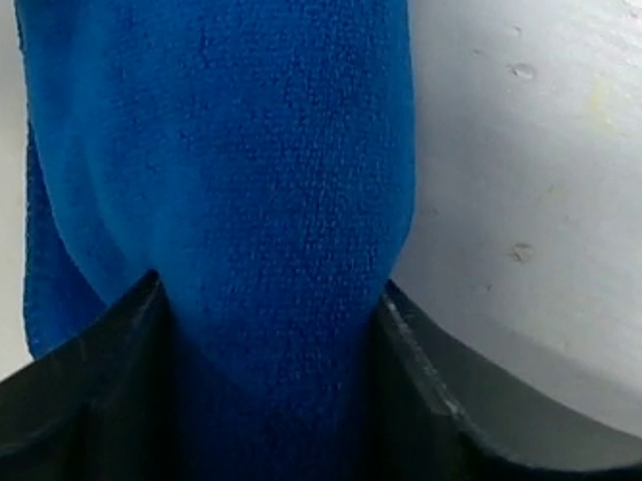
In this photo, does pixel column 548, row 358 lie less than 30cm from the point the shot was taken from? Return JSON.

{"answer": true}

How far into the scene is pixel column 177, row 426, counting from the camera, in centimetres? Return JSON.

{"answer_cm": 12}

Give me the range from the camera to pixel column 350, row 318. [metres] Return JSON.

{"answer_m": 0.12}

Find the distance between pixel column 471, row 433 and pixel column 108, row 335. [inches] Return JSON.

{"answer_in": 2}

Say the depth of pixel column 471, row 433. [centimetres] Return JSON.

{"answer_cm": 7}

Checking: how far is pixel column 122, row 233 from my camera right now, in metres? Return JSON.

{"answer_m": 0.13}

